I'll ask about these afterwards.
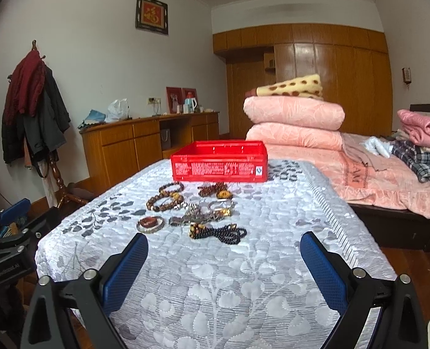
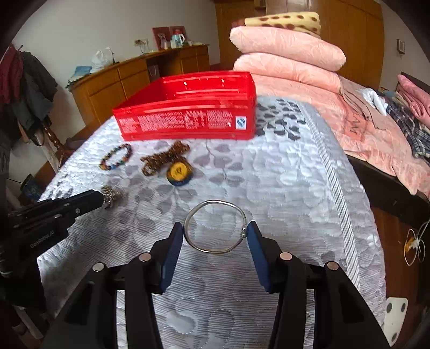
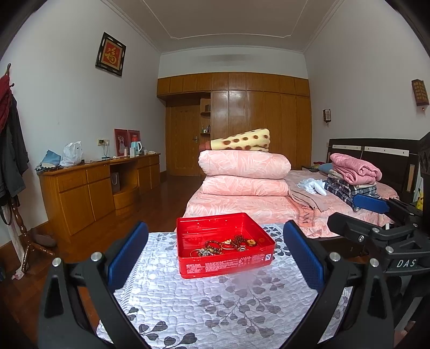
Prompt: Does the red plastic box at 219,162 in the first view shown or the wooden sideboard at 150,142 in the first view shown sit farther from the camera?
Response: The wooden sideboard

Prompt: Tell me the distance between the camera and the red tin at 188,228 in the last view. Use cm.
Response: Roughly 56.0cm

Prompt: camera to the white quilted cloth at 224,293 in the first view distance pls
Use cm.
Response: Roughly 16.6cm

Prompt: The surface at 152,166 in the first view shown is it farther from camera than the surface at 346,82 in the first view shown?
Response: No

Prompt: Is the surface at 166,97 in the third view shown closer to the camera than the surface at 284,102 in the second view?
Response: No

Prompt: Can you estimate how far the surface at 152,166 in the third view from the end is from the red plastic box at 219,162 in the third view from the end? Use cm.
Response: Roughly 30.5cm

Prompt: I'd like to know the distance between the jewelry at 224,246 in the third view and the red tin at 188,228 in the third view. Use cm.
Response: Roughly 14.7cm

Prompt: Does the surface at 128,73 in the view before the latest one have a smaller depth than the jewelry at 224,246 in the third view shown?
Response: No

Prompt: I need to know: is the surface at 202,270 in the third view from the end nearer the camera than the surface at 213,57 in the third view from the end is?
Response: Yes

